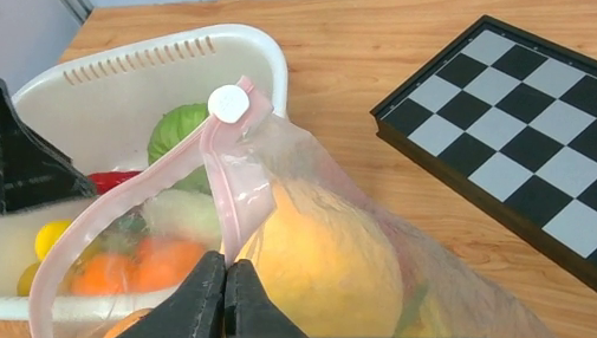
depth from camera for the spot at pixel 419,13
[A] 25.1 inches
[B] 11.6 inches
[A]
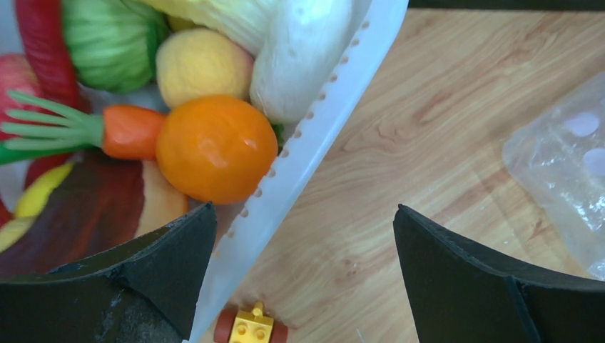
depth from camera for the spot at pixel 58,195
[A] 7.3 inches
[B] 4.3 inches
[A]
